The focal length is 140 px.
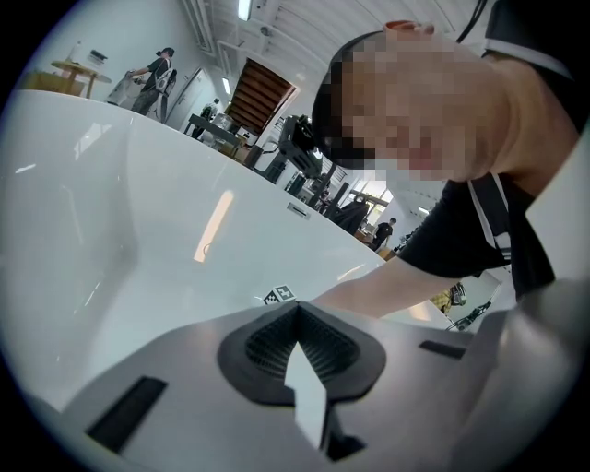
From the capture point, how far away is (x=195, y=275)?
41.3cm

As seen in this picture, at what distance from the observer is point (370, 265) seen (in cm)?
70.1

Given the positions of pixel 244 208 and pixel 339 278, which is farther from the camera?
pixel 339 278

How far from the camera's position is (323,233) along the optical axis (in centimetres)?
55.2

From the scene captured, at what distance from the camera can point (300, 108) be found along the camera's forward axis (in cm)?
313.6

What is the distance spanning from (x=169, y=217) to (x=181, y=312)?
0.341 m

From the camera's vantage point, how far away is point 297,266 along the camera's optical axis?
0.543 metres

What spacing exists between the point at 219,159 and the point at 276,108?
3.686 metres

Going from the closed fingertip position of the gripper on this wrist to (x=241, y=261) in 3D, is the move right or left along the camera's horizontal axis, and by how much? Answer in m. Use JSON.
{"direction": "left", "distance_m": 0.195}

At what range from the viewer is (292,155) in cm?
23.2

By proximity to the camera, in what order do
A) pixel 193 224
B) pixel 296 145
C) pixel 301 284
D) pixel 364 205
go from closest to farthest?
pixel 296 145 < pixel 193 224 < pixel 301 284 < pixel 364 205

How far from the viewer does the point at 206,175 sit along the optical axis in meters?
0.365

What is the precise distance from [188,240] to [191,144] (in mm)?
306

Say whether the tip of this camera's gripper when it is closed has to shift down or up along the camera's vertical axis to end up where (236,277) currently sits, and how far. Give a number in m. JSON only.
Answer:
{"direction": "down", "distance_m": 0.101}

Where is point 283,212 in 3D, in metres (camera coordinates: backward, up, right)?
(-0.475, 0.078, -0.043)

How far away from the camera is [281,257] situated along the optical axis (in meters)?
0.511

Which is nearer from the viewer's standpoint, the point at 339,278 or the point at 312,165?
the point at 312,165

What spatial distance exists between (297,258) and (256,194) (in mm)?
281

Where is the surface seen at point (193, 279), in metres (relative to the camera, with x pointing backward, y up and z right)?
(-0.411, -0.157, -0.360)

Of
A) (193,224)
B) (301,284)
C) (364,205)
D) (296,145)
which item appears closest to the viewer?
(296,145)

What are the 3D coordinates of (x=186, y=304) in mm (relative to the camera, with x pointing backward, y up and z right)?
(-396, -253, -395)

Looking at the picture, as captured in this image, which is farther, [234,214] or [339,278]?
[339,278]

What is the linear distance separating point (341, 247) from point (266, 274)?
1.114ft

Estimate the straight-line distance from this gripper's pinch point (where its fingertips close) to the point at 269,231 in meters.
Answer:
0.382

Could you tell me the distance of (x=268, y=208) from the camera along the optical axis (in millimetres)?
455

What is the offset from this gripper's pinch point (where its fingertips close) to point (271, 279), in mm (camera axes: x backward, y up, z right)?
(-407, -119, -101)

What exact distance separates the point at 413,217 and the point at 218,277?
464.4 centimetres
